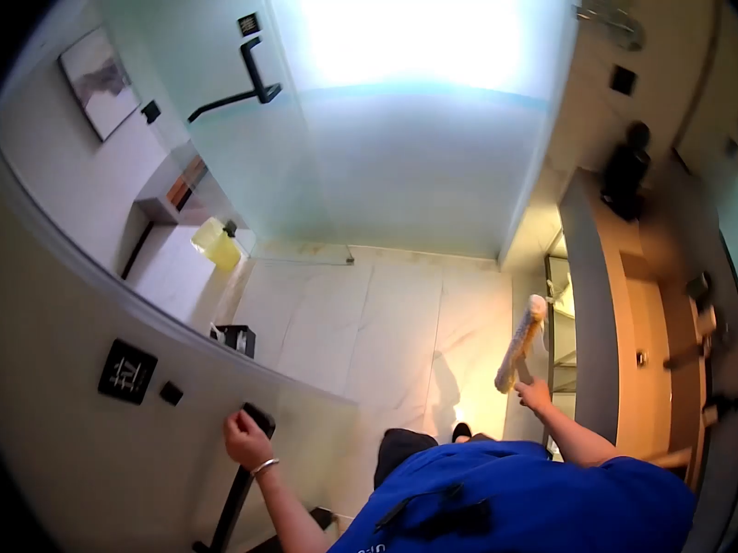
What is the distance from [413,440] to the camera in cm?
65.4

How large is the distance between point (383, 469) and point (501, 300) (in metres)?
1.115

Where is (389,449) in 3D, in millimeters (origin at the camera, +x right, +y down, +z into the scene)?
(46, 454, 641)

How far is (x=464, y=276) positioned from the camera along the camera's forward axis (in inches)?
57.54

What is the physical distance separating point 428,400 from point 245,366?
997mm

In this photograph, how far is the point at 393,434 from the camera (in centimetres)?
73.6

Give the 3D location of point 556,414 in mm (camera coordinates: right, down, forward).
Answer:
(340, 259, 395)

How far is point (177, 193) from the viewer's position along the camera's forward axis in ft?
6.854

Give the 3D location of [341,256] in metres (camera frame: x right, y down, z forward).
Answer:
(-0.160, -0.117, 1.652)

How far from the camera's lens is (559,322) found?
981 millimetres

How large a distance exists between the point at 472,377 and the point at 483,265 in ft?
2.018

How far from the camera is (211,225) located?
150.6 cm

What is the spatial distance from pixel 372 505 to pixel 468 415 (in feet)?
3.499

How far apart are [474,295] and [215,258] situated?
1.556m

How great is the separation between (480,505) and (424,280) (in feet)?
4.544

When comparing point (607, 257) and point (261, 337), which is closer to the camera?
point (607, 257)

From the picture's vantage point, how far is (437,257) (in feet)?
5.122

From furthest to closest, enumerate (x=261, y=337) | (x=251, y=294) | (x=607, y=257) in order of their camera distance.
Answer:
(x=251, y=294)
(x=261, y=337)
(x=607, y=257)

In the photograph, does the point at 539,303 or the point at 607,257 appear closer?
the point at 539,303

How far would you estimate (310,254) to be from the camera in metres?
1.679

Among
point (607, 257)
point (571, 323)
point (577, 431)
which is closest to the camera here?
point (577, 431)

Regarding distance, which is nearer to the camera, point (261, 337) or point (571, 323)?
point (571, 323)

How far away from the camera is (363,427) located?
122.4cm
